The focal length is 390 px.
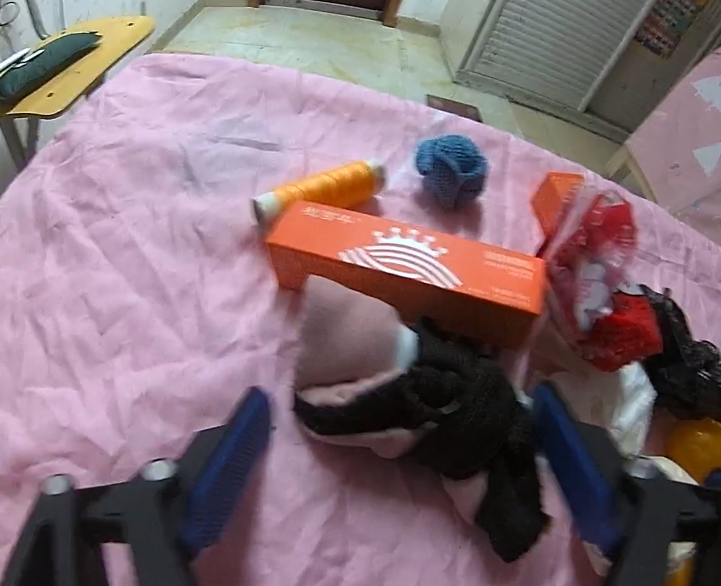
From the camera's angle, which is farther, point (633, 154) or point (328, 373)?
point (633, 154)

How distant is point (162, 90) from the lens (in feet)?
0.602

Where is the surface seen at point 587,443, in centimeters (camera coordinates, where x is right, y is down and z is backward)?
(5.4, 3.7, -7.8)

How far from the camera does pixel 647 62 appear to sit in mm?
1439

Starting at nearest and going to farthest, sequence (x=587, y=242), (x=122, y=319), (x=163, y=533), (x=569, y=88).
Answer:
(x=163, y=533) → (x=587, y=242) → (x=122, y=319) → (x=569, y=88)

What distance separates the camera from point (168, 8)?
4.442ft

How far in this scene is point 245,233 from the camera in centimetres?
15.1

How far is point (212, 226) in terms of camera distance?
0.149m

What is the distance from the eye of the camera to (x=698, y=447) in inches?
4.66

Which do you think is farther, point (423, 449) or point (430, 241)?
point (430, 241)

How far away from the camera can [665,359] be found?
0.416 feet

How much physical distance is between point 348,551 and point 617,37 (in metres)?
2.229

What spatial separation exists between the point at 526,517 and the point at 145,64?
0.301 metres

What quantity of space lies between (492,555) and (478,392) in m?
0.065

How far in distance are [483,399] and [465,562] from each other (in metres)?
0.062

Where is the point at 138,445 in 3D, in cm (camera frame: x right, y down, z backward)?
(-7.2, 4.8, -10.4)

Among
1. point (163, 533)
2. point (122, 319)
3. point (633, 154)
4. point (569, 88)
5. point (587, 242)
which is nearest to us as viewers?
point (163, 533)

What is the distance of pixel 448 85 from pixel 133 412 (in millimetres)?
1985

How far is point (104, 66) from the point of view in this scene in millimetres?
497

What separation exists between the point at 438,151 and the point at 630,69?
7.458ft

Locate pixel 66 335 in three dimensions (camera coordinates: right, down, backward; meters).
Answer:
(-0.109, 0.016, -0.114)

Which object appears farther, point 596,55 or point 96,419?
point 596,55

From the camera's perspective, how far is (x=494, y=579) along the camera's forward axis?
103 mm
